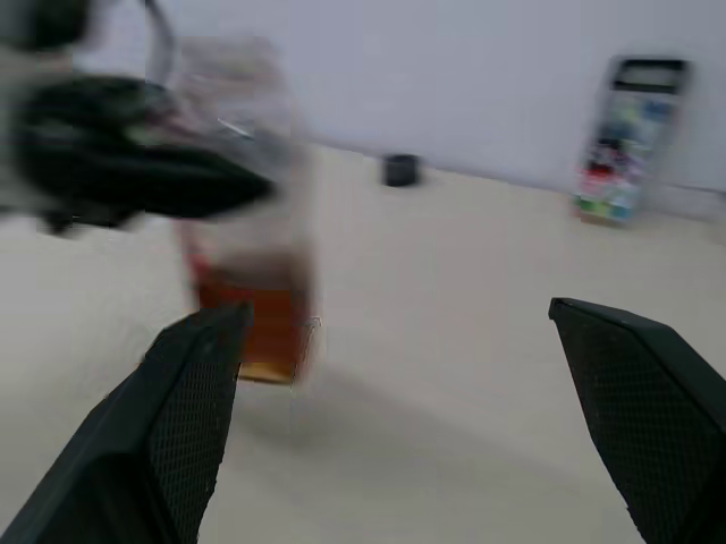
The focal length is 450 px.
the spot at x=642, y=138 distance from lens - 18.9 inches
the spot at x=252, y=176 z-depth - 6.8 inches
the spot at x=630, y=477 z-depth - 2.9 inches
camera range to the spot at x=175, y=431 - 2.5 inches
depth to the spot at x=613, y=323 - 3.1 inches
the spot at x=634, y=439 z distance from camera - 2.8 inches
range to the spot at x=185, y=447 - 2.6 inches
